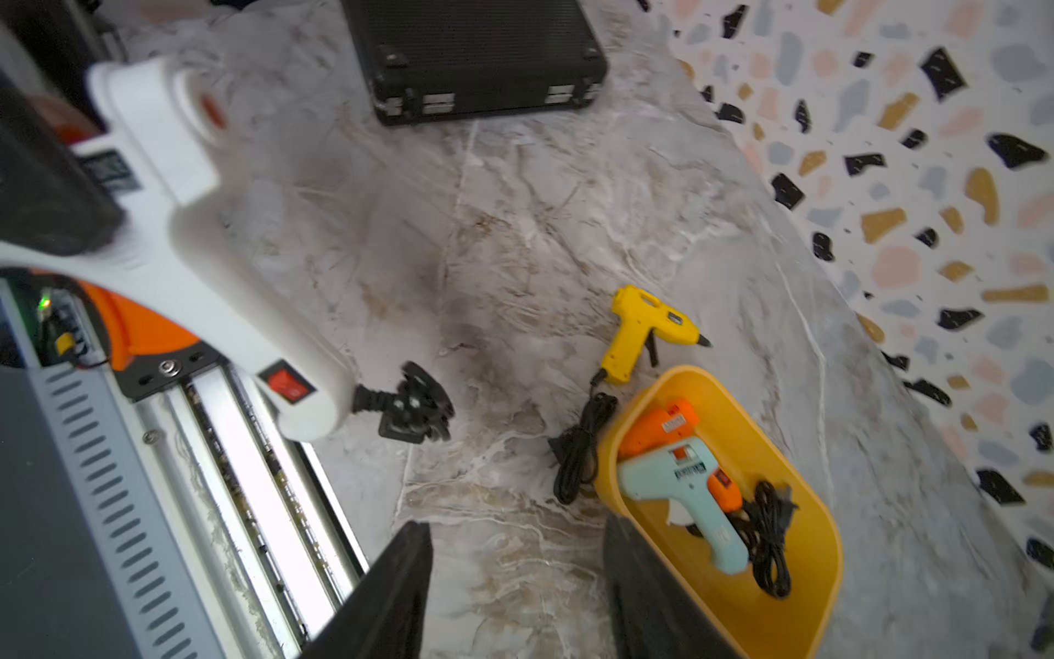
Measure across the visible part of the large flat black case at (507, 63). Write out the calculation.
Actual size ~ 29.6 cm
Edge pixels: (359, 63), (607, 63)
Size in pixels = 607 - 359 = 248 px
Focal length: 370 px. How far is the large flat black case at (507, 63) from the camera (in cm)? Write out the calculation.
Distance = focal length * actual size / size in pixels = 370 * 29.6 / 248 = 44.2 cm
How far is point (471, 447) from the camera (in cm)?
35.0
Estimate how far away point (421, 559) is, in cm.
8.6
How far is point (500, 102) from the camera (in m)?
0.450
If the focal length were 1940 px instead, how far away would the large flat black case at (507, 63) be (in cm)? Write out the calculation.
Distance = focal length * actual size / size in pixels = 1940 * 29.6 / 248 = 231.5 cm
